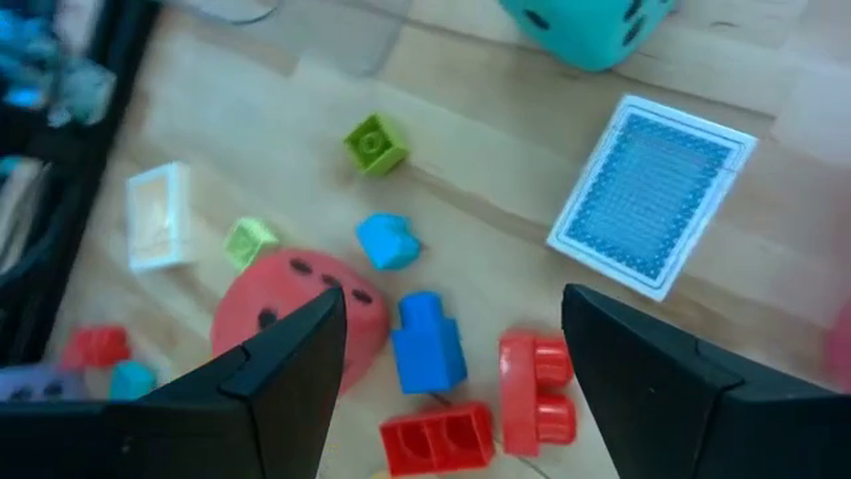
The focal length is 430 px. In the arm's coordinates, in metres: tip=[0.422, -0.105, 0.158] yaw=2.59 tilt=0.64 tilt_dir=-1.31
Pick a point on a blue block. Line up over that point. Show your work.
Blue block: at (427, 339)
Where the gripper would land: (574, 285)
Gap right in the picture ≈ -0.078 m
Gap up in the picture ≈ -0.033 m
Picture right, in the arm's axes = (cos(yaw), sin(yaw)) = (cos(2.59), sin(2.59)) = (-0.852, 0.524)
Picture up, in the arm's axes = (-sin(yaw), cos(yaw)) = (-0.524, -0.852)
Move = gap right × picture right + gap up × picture up = -0.078 × (-0.852, 0.524) + (-0.033) × (-0.524, -0.852) = (0.084, -0.013) m
New position = tip + move = (0.422, -0.105) + (0.084, -0.013) = (0.506, -0.118) m
Length of the move = √(0.084² + (-0.013)²) = 0.085 m
Lined up already (within 0.02 m)? 0.085 ≥ 0.02, so no
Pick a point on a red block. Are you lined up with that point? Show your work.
Red block: at (439, 441)
Where the gripper would land: (574, 285)
Gap right in the picture ≈ -0.069 m
Gap up in the picture ≈ -0.088 m
Picture right, in the arm's axes = (cos(yaw), sin(yaw)) = (cos(2.59), sin(2.59)) = (-0.852, 0.524)
Picture up, in the arm's axes = (-sin(yaw), cos(yaw)) = (-0.524, -0.852)
Move = gap right × picture right + gap up × picture up = -0.069 × (-0.852, 0.524) + (-0.088) × (-0.524, -0.852) = (0.105, 0.039) m
New position = tip + move = (0.422, -0.105) + (0.105, 0.039) = (0.527, -0.066) m
Length of the move = √(0.105² + 0.039²) = 0.112 m
Lined up (within 0.02 m)? 0.112 ≥ 0.02, so no
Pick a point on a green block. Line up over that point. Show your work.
Green block: at (376, 147)
Where the gripper would land: (574, 285)
Gap right in the picture ≈ -0.122 m
Gap up in the picture ≈ 0.091 m
Picture right, in the arm's axes = (cos(yaw), sin(yaw)) = (cos(2.59), sin(2.59)) = (-0.852, 0.524)
Picture up, in the arm's axes = (-sin(yaw), cos(yaw)) = (-0.524, -0.852)
Move = gap right × picture right + gap up × picture up = -0.122 × (-0.852, 0.524) + 0.091 × (-0.524, -0.852) = (0.056, -0.141) m
New position = tip + move = (0.422, -0.105) + (0.056, -0.141) = (0.478, -0.246) m
Length of the move = √(0.056² + (-0.141)²) = 0.152 m
Lined up already (within 0.02 m)? 0.152 ≥ 0.02, so no
